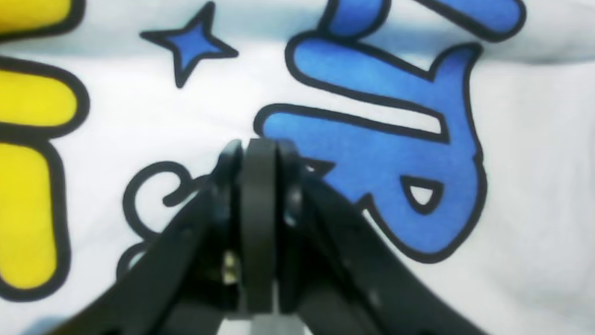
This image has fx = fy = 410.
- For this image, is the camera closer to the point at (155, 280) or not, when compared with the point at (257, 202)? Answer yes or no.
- yes
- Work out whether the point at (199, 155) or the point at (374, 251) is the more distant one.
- the point at (199, 155)
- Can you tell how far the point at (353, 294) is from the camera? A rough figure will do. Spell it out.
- three inches
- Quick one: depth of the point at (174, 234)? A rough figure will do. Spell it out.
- three inches
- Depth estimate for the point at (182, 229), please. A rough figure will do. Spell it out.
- three inches
